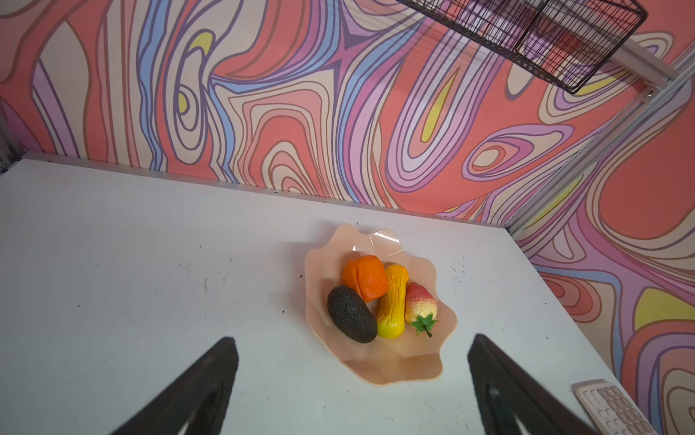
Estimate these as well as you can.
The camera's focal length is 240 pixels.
Q1. The gripper's maximum opening is 1.1 in. Is the dark avocado narrow enough to go between the fingers? Write 1 for yes and 0 for no.
A1. 0

Q2. Which 3D move takes the yellow gourd near 393,301 to the dark avocado near 351,314, stated as camera left/right, up/down and forward/back distances? Report lengths in inches. Count right and down and forward as positive.
A2. (-2.6, +0.0, -1.9)

Q3. Along the camera's axes, how far is it from the dark avocado near 351,314 to the peach fruit bowl near 395,363 in each of left/right, up/down and forward/back? Report lengths in inches. Use signs: + is right and down and forward.
A3. (+2.4, +2.6, +0.2)

